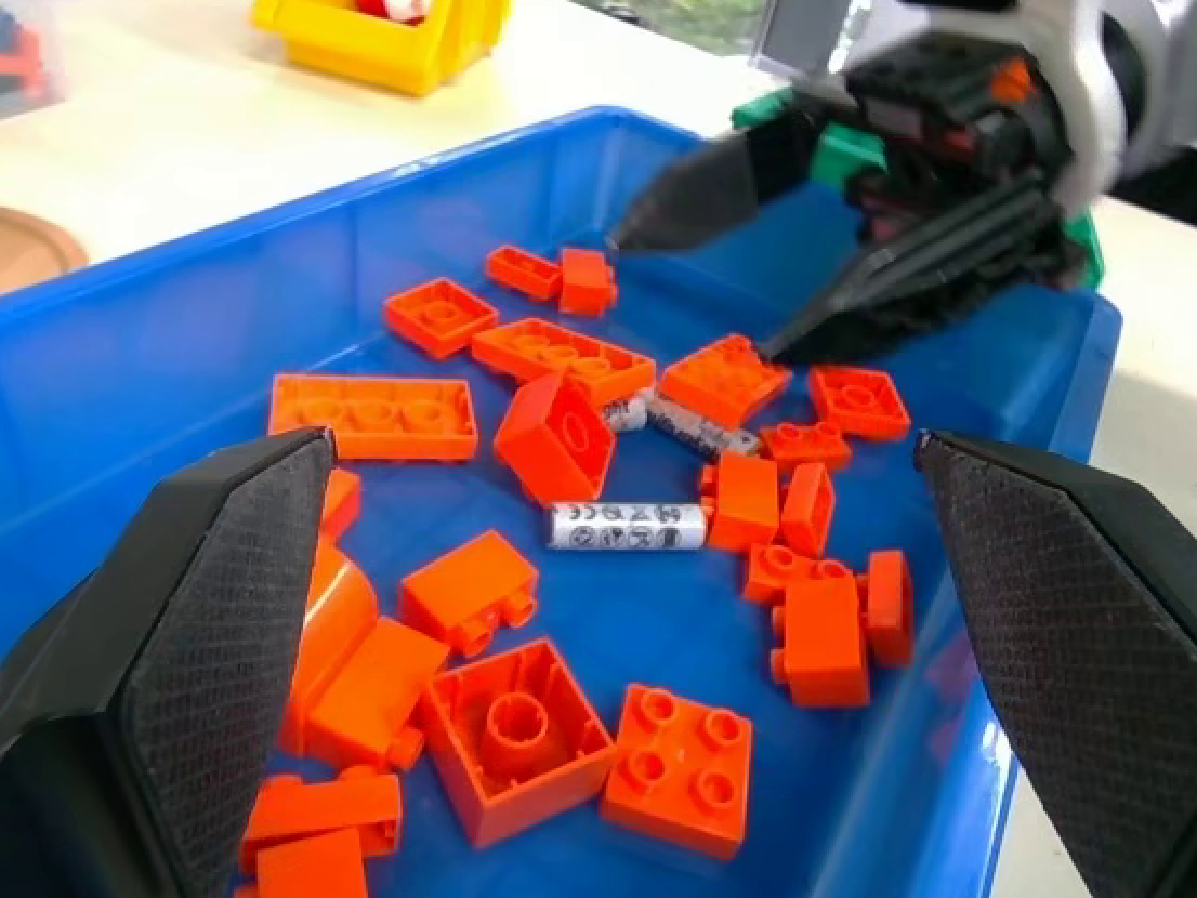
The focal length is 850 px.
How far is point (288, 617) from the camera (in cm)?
8.6
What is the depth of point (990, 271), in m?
0.190
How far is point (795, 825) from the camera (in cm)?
18.9
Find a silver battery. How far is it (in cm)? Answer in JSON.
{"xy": [581, 526], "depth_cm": 24.2}
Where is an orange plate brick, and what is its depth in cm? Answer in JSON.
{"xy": [676, 786], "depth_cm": 18.4}
